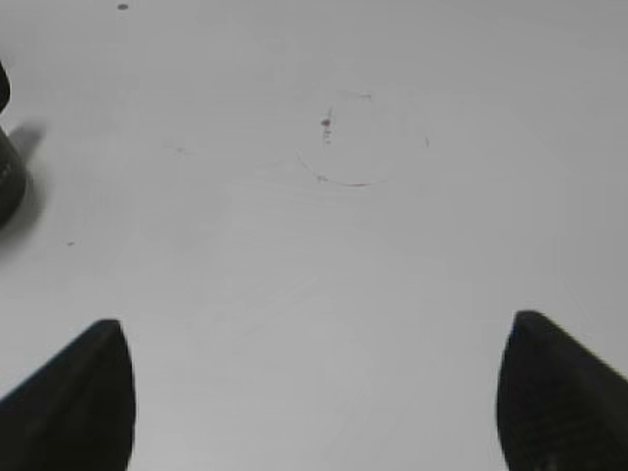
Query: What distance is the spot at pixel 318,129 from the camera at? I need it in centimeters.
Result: 46.5 centimeters
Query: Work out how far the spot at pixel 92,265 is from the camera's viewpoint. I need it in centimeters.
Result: 40.3 centimeters
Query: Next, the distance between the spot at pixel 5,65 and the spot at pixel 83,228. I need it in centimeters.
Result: 17.4 centimeters
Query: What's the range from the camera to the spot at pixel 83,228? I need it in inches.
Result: 16.6 inches
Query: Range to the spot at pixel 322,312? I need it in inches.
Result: 14.9 inches
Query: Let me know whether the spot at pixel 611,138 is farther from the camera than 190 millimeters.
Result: Yes
